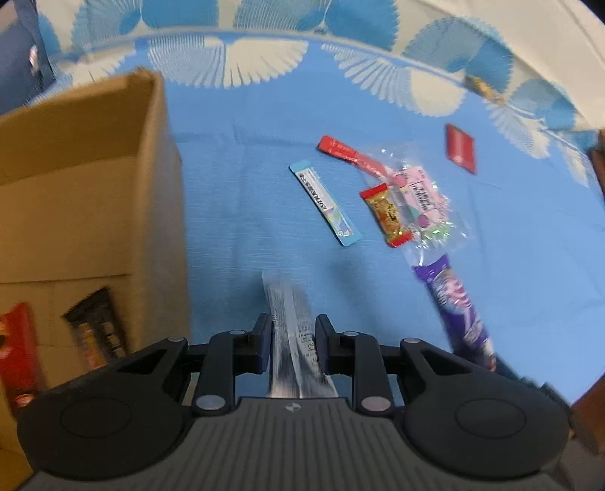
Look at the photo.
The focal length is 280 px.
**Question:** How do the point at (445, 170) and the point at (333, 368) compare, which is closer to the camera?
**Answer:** the point at (333, 368)

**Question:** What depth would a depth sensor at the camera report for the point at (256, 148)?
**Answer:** 0.299 m

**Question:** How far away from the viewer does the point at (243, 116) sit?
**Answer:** 0.312 m

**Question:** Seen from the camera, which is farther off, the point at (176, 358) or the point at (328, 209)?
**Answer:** the point at (328, 209)

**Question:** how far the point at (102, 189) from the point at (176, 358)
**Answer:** 0.236 m

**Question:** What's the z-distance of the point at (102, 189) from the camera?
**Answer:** 0.227 m

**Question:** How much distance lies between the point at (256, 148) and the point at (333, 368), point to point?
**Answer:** 0.263 m

